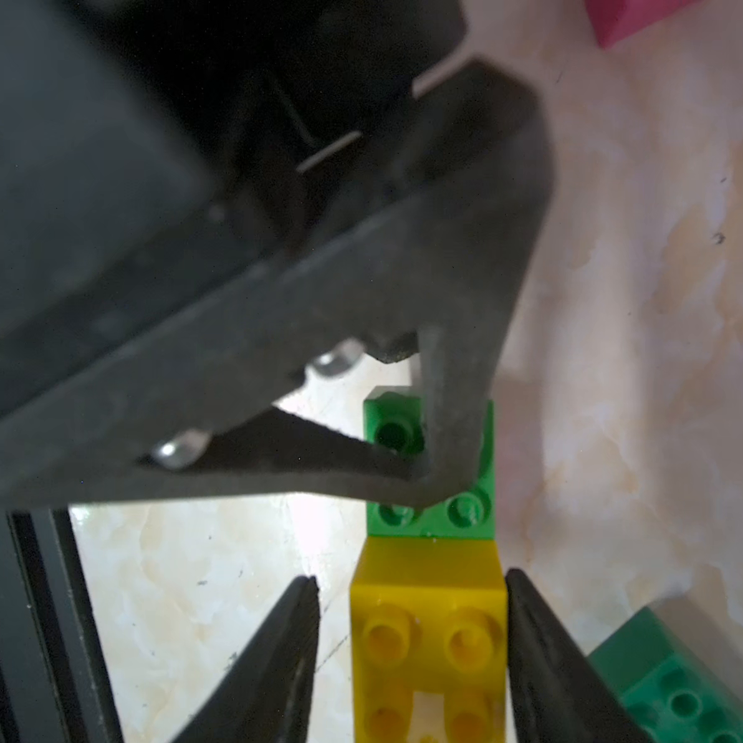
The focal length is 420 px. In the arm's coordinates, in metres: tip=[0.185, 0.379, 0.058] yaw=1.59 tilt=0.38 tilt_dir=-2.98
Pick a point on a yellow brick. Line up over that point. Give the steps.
Yellow brick: pixel (429, 588)
Spot straight below the gripper: (414, 604)
Gap right in the image ≈ 0.003 m
Gap up in the image ≈ 0.010 m
Image right, in the arm's axes = (cos(yaw), sin(yaw)) = (cos(1.59), sin(1.59)) = (-0.019, 1.000)
Image up, in the arm's axes = (-sin(yaw), cos(yaw)) = (-1.000, -0.019)
Move = gap right × image right + gap up × image up = 0.003 × (-0.019, 1.000) + 0.010 × (-1.000, -0.019) = (-0.010, 0.003) m
New position = tip + move = (0.185, 0.379) + (-0.010, 0.003) = (0.175, 0.382) m
Length of the move = √((-0.010)² + 0.003²) = 0.010 m
Lined up to begin with (within 0.02 m)? 0.010 < 0.02, so yes
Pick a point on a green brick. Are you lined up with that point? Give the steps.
Green brick: pixel (462, 515)
Spot straight below the gripper: (414, 604)
Gap right in the image ≈ 0.010 m
Gap up in the image ≈ 0.017 m
Image right, in the arm's axes = (cos(yaw), sin(yaw)) = (cos(1.59), sin(1.59)) = (-0.019, 1.000)
Image up, in the arm's axes = (-sin(yaw), cos(yaw)) = (-1.000, -0.019)
Move = gap right × image right + gap up × image up = 0.010 × (-0.019, 1.000) + 0.017 × (-1.000, -0.019) = (-0.017, 0.010) m
New position = tip + move = (0.185, 0.379) + (-0.017, 0.010) = (0.168, 0.389) m
Length of the move = √((-0.017)² + 0.010²) = 0.01972 m
Lined up (within 0.02 m)? 0.01972 < 0.02, so yes
